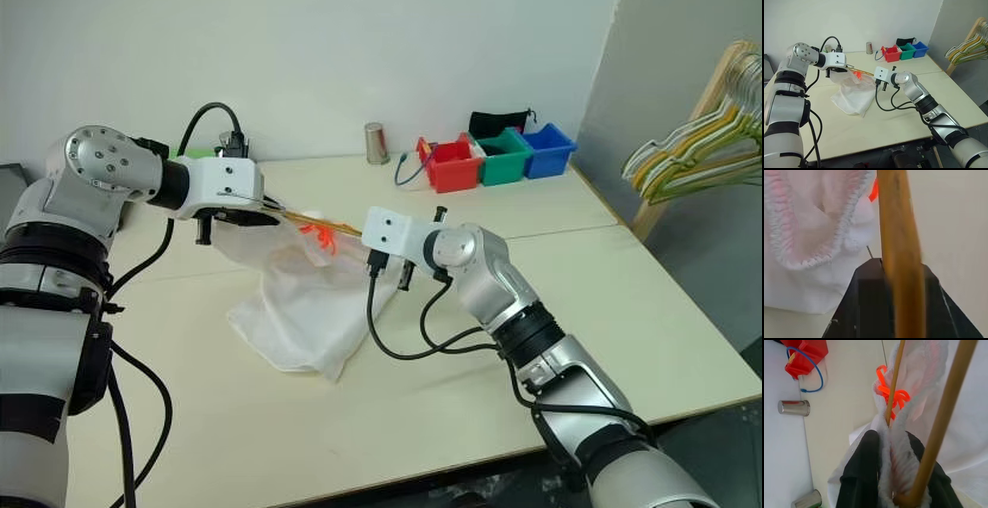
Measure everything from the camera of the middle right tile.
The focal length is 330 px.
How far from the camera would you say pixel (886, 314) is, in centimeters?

roughly 6.6 cm

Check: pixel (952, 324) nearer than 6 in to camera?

yep

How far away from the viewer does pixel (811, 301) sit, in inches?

roughly 7.6 in

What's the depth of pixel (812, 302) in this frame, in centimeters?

roughly 19.4 cm

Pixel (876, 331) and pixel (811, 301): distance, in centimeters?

roughly 13.6 cm

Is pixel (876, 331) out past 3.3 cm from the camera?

yep

